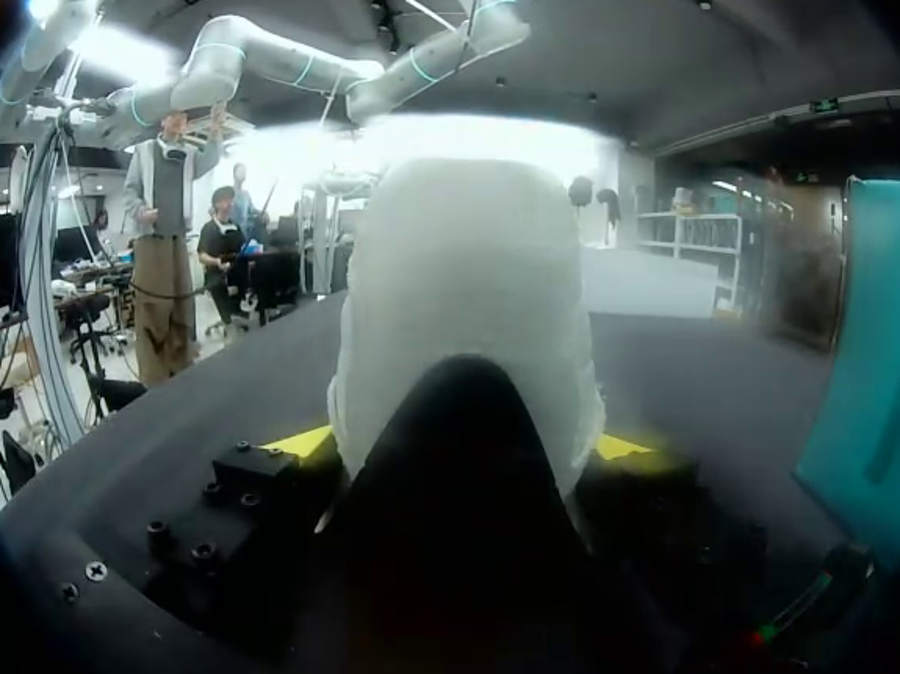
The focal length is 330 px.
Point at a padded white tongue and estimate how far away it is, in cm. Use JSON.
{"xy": [465, 255], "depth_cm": 7.5}
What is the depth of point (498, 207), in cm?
7.5
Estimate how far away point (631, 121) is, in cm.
421.2
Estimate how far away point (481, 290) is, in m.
0.076
